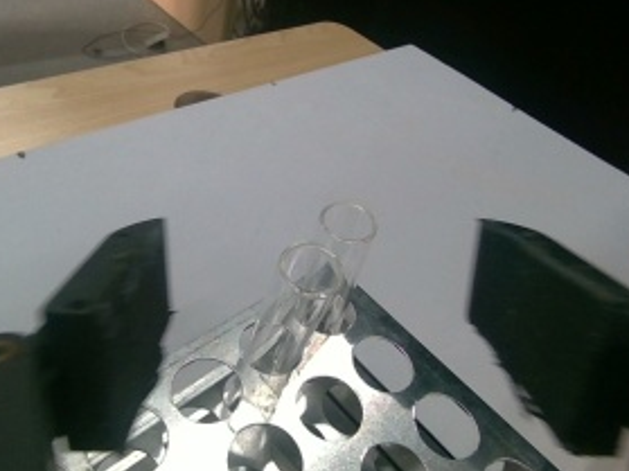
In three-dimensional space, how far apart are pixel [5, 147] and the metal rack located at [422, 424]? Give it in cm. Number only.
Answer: 29.7
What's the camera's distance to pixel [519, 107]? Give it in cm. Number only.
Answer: 109.7
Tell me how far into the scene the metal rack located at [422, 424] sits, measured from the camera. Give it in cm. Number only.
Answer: 13.7
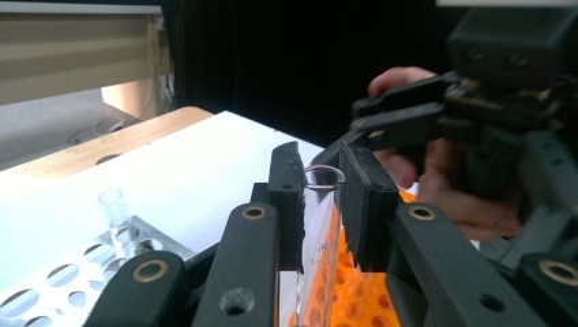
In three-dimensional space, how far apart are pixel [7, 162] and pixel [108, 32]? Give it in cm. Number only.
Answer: 79.2
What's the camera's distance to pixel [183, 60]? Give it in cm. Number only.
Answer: 137.4
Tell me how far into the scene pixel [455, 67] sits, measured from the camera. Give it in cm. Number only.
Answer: 15.2
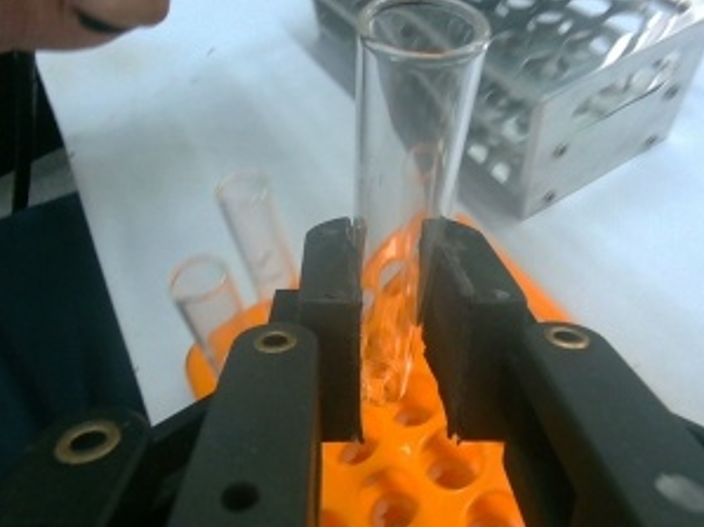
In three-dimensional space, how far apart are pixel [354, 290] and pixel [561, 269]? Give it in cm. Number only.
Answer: 19.1
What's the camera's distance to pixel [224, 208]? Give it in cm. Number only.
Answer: 13.9
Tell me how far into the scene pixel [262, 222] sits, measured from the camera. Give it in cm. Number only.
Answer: 14.2
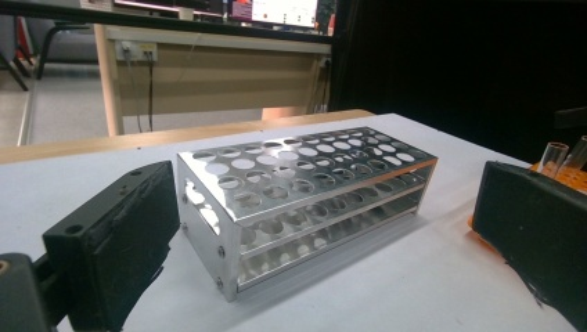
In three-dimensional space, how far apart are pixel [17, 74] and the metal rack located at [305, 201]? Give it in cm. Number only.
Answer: 386.6
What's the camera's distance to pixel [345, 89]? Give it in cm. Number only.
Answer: 161.5
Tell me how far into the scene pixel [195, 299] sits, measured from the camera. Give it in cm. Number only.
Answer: 21.2
